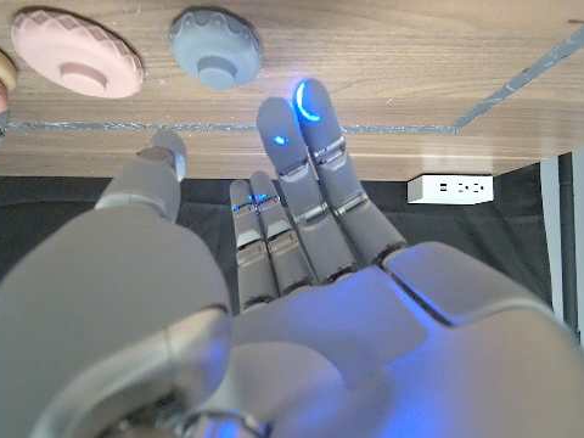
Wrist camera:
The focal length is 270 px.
Operator: Is the spot at pixel [526, 267] less than 1000 mm out from the lens? Answer yes or no.
Robot: yes
Operator: Is the spot at pixel [504, 114] nearer than 700 mm to the camera or not? Answer yes or no.
Robot: yes
Operator: Work out how far the spot at pixel [503, 26] is from the camera's viewpoint. Tell me briefly.
Robot: Around 177 mm.
Operator: The spot at pixel [44, 57] nearer to the lens than the spot at pixel [229, 173]? Answer yes or no.
Robot: yes
Operator: Quick sanity check: the spot at pixel [234, 173] more than 260 mm out from the camera? Answer yes or no.
Robot: yes
